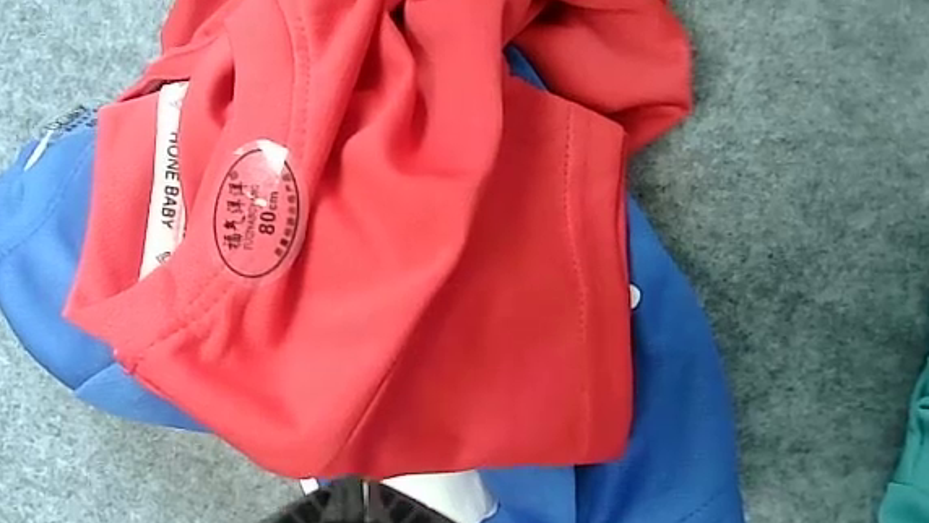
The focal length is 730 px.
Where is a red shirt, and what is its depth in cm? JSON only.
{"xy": [410, 223], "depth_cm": 18.0}
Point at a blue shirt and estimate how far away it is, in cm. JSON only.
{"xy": [653, 468], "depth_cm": 23.1}
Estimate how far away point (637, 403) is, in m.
0.23
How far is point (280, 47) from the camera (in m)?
0.20
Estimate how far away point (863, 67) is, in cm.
25.2
